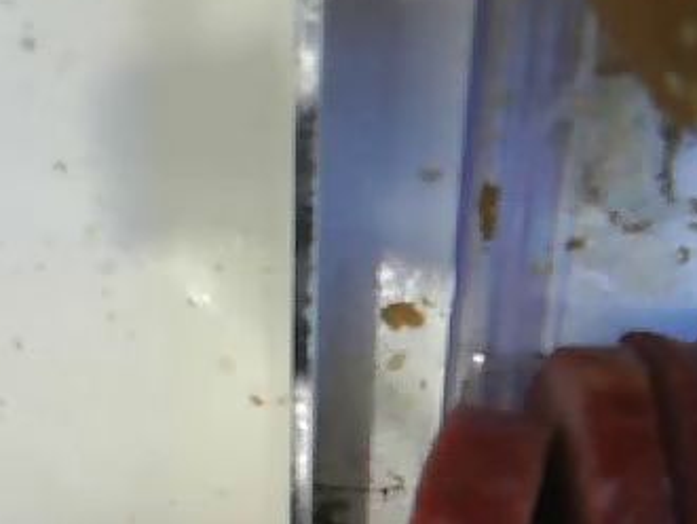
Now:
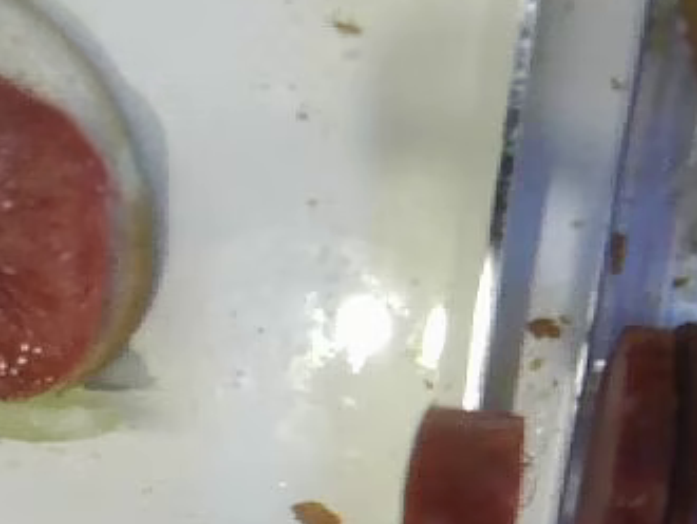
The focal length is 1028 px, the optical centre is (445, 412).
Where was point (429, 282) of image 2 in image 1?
[236, 266]
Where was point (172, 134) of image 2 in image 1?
out of view
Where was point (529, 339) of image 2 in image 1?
[383, 330]
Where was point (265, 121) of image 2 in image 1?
out of view
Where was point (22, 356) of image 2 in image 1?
out of view
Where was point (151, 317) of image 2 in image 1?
out of view
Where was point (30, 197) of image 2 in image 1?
out of view
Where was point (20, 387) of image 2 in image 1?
out of view
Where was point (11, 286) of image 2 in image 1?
out of view
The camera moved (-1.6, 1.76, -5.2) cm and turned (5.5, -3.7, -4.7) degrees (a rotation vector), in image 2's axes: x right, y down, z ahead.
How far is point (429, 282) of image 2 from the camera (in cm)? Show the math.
Same point in image 1: (236, 266)
Lens distortion: small
With the camera's turn undone = (236, 266) rotated by (-5.5, 3.7, 4.7) degrees = (314, 353)
Parallax in x = 314 − 429 = -115 px
Pixels from centre = 314 − 445 = -131 px
Depth = (focal length × move right − pixels from centre × move ahead) ÷ parallax = (1028 × (-1.6) − (-131) × (-5.2)) ÷ (-115) = (-1644.8 − 681.2) ÷ (-115) = -2326 ÷ (-115) = 20.2 cm
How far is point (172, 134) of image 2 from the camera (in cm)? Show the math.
Same point in image 1: out of view, so can't triangulate
Estimated depth ≈ 20.4 cm
